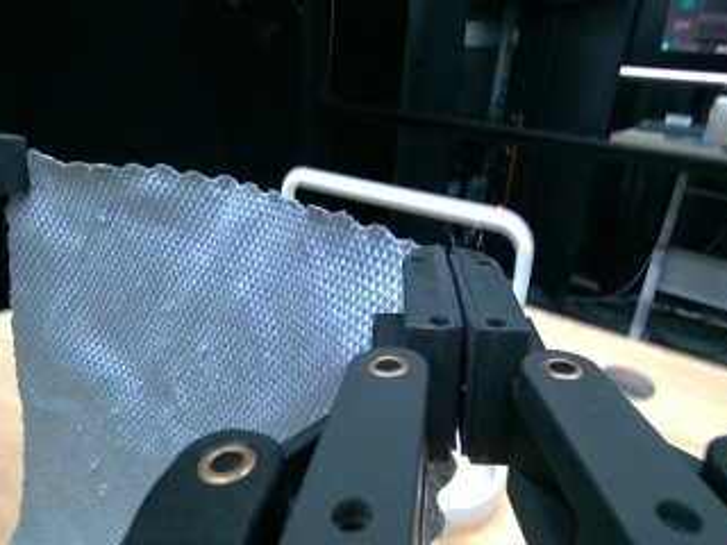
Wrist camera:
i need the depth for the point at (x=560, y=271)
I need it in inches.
63.2 in

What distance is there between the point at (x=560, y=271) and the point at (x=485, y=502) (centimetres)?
145.3 cm

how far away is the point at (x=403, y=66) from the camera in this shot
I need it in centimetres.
148.2 cm

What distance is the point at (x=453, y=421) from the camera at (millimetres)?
84 mm

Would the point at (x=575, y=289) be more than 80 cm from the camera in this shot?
yep

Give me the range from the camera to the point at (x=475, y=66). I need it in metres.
1.962 m

